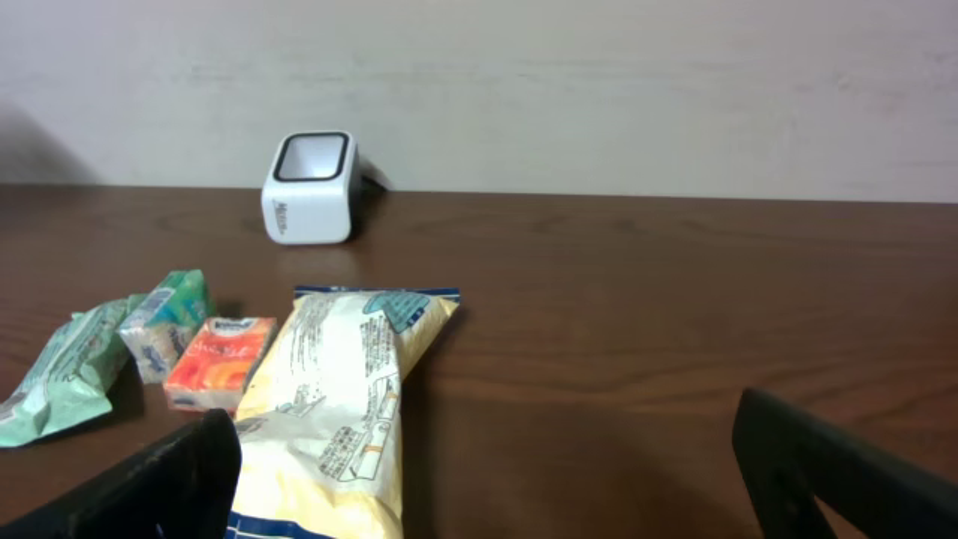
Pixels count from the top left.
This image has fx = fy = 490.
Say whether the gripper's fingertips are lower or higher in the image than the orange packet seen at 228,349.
lower

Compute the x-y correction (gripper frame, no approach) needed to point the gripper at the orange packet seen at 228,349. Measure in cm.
left by 16.8 cm, then down by 11.5 cm

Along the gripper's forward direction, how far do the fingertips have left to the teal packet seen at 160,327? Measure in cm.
20.4 cm

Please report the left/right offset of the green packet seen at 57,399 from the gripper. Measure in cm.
left by 25.3 cm

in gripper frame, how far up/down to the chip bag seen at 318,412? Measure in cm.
down by 11.1 cm

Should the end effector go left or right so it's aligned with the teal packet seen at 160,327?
left

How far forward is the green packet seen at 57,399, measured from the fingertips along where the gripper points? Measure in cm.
15.8 cm

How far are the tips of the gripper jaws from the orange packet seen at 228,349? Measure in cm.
28.6 cm

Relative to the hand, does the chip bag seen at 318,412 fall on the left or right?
left

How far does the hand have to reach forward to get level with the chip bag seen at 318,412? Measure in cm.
13.5 cm

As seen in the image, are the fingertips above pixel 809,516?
yes

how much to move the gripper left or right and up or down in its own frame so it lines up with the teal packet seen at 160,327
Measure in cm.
left by 21.2 cm, then down by 9.9 cm

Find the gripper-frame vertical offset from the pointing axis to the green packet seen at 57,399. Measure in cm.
down by 12.2 cm

